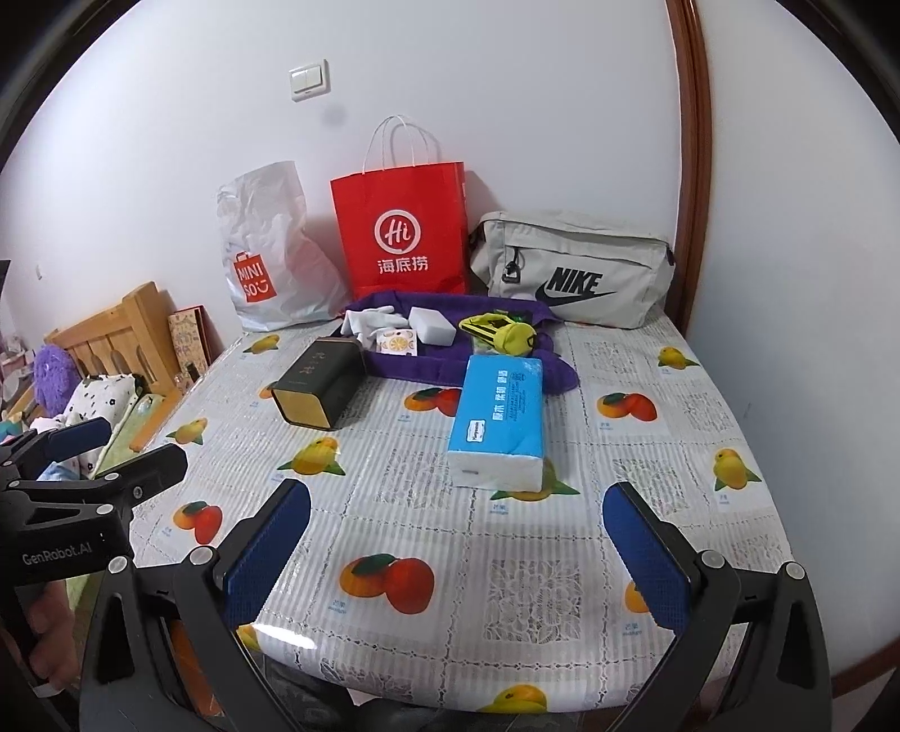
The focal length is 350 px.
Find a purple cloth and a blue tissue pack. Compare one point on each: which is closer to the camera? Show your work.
Purple cloth: pixel (439, 364), depth ~ 45.6 cm
Blue tissue pack: pixel (495, 451), depth ~ 30.2 cm
Depths: 30.2 < 45.6
Answer: blue tissue pack
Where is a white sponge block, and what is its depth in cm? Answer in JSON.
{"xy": [432, 329], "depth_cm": 51.2}
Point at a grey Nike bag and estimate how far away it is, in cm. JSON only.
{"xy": [598, 273], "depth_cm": 53.0}
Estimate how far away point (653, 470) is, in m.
0.33
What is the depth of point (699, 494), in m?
0.29
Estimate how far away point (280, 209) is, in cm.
49.0
